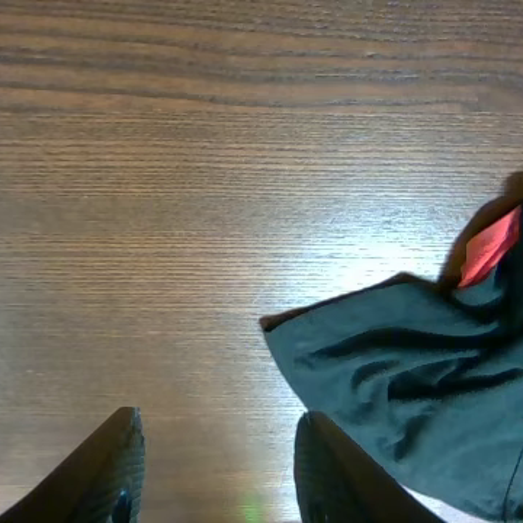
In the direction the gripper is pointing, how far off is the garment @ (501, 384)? 120 mm forward.
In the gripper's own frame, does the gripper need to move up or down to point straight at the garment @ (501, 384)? Down.
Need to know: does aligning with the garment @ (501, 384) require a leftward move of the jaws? Nope
